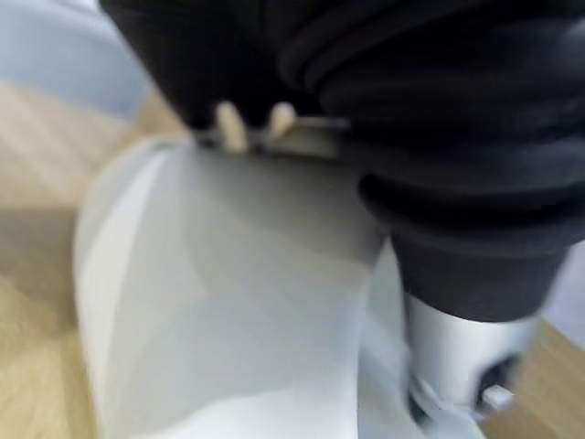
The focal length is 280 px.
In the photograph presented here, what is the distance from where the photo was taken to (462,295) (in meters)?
0.076

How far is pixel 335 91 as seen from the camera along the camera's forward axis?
6.5cm

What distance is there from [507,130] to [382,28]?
28mm

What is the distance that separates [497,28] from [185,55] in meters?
0.086

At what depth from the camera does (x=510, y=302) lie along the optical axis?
0.248 feet

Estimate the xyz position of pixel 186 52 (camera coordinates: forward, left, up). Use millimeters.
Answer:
(90, 35, 58)

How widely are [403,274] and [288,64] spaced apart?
6.4 centimetres

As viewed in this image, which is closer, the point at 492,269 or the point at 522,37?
the point at 522,37

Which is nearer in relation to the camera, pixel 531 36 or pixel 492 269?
pixel 531 36

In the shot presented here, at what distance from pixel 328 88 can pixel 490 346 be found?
0.292 feet

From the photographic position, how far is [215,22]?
80 mm

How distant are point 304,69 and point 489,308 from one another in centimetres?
7.8

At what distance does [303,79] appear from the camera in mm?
71

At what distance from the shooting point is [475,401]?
0.342 feet

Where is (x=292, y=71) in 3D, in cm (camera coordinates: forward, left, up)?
(7.0, 0.1, 4.0)

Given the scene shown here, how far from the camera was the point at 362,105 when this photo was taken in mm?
62

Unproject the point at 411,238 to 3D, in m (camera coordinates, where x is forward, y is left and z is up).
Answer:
(0.066, -0.026, -0.001)

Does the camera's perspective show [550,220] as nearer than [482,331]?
Yes

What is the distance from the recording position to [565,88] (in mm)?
45

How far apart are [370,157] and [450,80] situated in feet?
0.069

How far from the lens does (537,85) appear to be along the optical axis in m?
0.045
